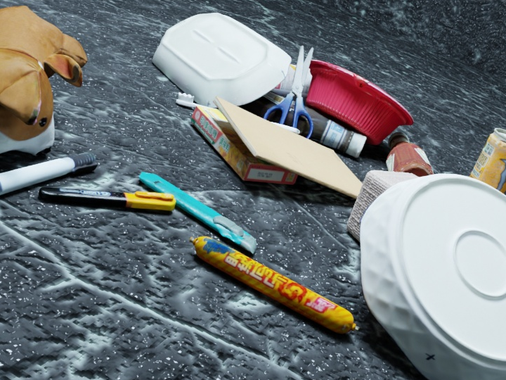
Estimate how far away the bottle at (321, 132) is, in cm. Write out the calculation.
Edges: (257, 99), (363, 148)
Physical span: about 17.6 cm
Span in pixels = sqrt((363 - 257)^2 + (148 - 99)^2) = 117 px
Focal length: about 640 px
Depth = focal length * physical span / span in pixels = 640 * 17.6 / 117 = 96.3 cm
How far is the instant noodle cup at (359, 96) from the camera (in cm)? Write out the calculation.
Edges: (310, 61), (413, 124)
Physical span: about 18.9 cm
Span in pixels = sqrt((413 - 310)^2 + (124 - 61)^2) = 121 px
Depth = focal length * physical span / span in pixels = 640 * 18.9 / 121 = 100.0 cm
